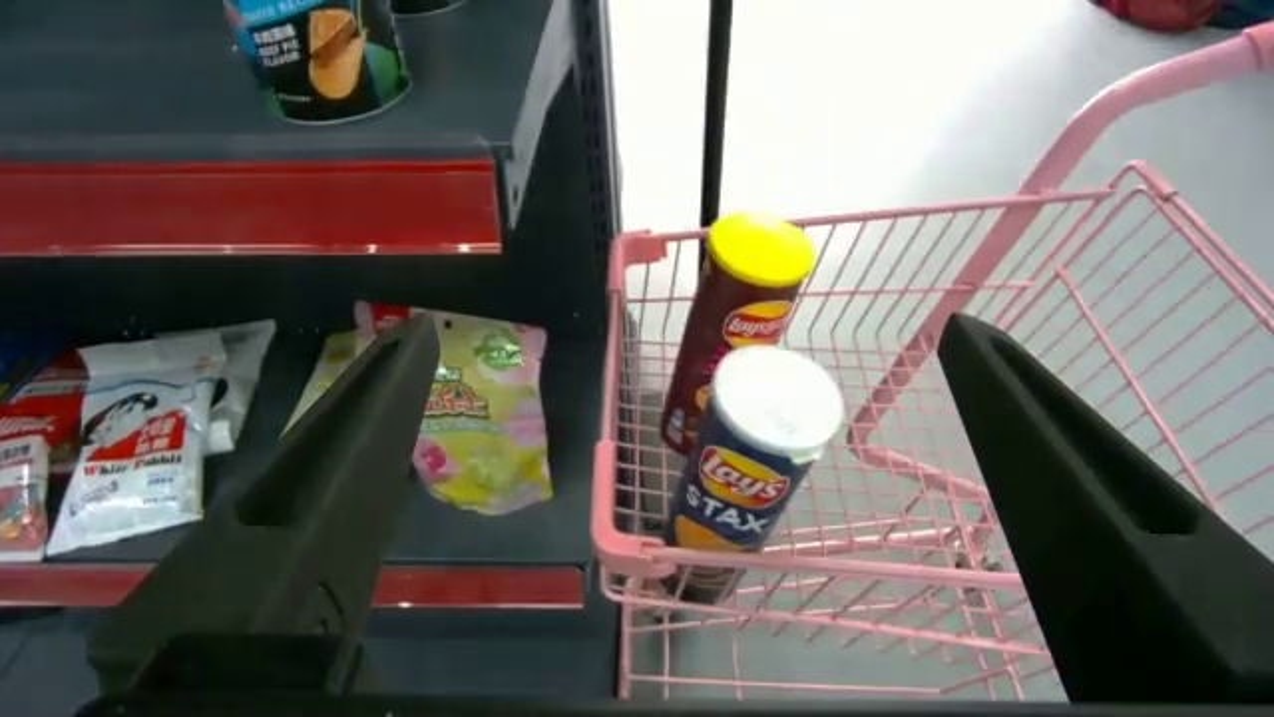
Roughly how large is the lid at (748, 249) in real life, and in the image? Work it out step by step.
Physical span ≈ 6.8 cm
Opposite edges: (709, 249), (813, 249)
Apparent span = 813 − 709 = 104 px
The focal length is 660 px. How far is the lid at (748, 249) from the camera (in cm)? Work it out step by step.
Depth = focal length × physical span ÷ apparent span = 660 × 6.8 ÷ 104 = 43.2 cm
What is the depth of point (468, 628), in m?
0.942
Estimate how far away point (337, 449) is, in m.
0.088
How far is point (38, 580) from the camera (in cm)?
61.9
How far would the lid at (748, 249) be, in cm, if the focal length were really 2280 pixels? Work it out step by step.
Depth = focal length × physical span ÷ apparent span = 2280 × 6.8 ÷ 104 = 149.1 cm
